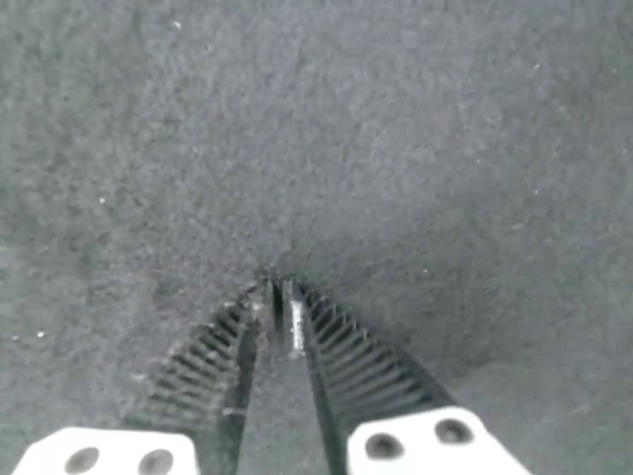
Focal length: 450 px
Point (562, 136) is how far from the camera (mm)? Roughly is fine.
107
How far back from the lens is point (536, 143) (mm)? Roughly is fine.
108
What is the true 3D distance from point (536, 143) to point (466, 119) (mm)? Roughly is fine.
19
Estimate the camera's range to point (271, 123). Give it in mm. Roughly is fine.
102
Point (466, 119): more than 70 mm from the lens or not? Write 1 for yes and 0 for no.
1
Estimate depth: point (336, 248). Give it in mm. Roughly is fine.
113
